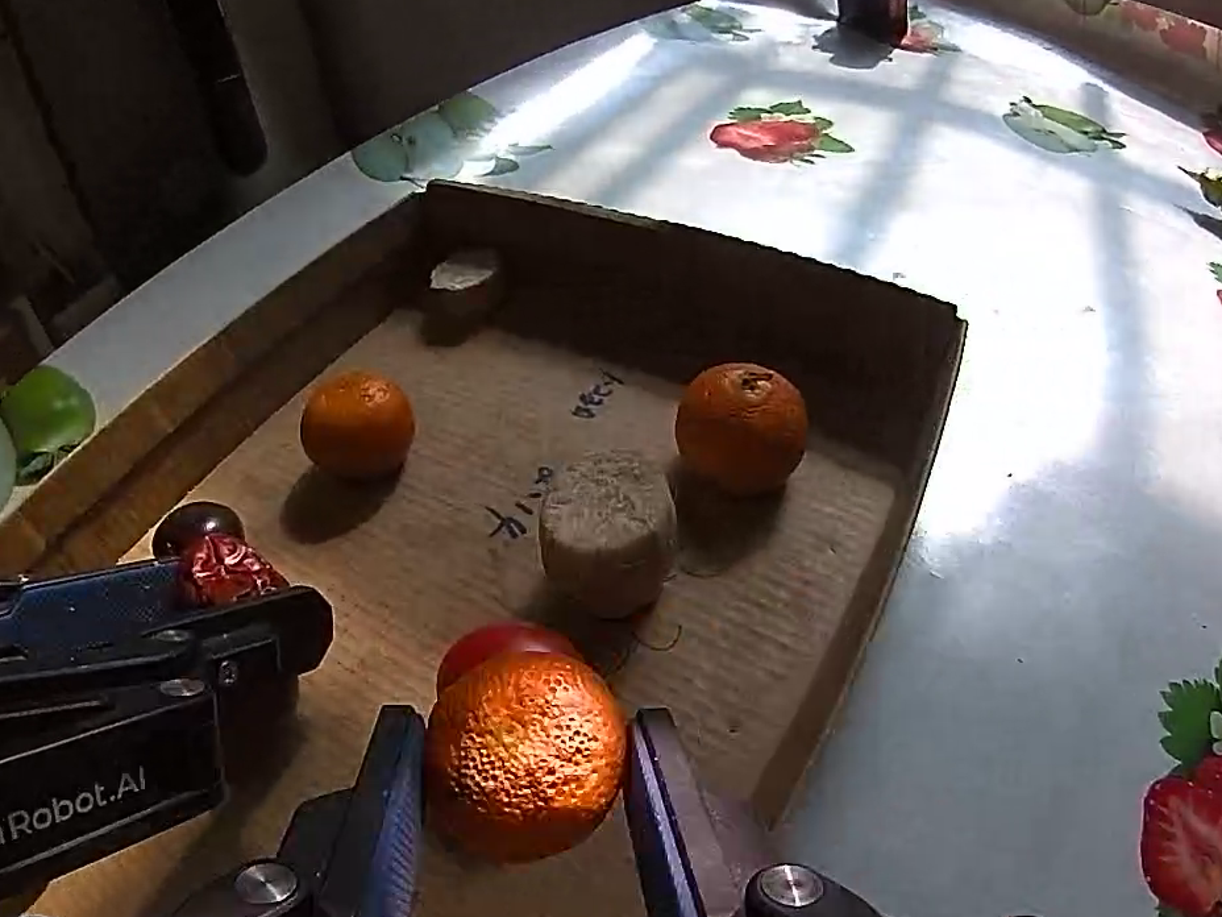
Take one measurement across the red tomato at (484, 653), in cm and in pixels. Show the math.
Real span: about 2.6 cm
Endpoints: (439, 665), (560, 634)
Span in the image = sqrt((560 - 439)^2 + (665 - 634)^2) = 125 px
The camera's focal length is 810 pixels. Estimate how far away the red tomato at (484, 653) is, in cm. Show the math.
Distance = focal length * real span / span in the image = 810 * 2.6 / 125 = 16.8 cm
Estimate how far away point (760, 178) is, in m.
0.337
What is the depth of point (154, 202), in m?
1.786
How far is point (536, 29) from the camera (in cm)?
141.6
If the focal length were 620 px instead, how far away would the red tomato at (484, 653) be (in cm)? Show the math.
Distance = focal length * real span / span in the image = 620 * 2.6 / 125 = 12.9 cm
